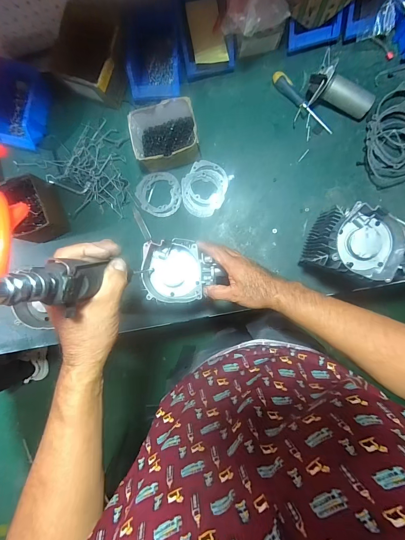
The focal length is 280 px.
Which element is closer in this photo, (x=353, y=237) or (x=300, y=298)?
(x=300, y=298)

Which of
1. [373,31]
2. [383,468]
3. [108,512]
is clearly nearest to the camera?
[383,468]

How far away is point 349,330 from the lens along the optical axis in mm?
369

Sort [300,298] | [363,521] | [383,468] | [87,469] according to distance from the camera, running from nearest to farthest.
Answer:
[363,521] → [383,468] → [87,469] → [300,298]

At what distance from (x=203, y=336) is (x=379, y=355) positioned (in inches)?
40.14

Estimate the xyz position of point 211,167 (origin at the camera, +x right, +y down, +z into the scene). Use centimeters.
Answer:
(2.3, -25.2, 69.2)

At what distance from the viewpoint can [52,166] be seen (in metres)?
0.738

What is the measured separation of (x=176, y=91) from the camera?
2.167 ft

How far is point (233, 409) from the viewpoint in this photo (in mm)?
297

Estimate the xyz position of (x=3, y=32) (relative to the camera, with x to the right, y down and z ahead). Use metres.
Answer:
(-0.460, -0.548, 0.650)

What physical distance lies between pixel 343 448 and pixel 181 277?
389mm

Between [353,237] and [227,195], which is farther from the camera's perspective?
[227,195]

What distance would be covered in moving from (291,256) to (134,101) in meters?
0.548

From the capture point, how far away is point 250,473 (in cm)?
20.0

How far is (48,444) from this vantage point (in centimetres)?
29.2

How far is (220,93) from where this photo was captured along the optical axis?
0.695 m

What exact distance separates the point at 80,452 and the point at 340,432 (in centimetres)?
25.5

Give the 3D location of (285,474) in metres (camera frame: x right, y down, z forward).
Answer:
(0.056, 0.138, 0.190)

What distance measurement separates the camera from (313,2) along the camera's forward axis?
55.4cm

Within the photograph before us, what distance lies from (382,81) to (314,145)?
20.4 centimetres

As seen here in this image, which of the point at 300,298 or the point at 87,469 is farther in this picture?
the point at 300,298

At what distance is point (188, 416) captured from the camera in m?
0.308

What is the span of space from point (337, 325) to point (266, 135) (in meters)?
0.508
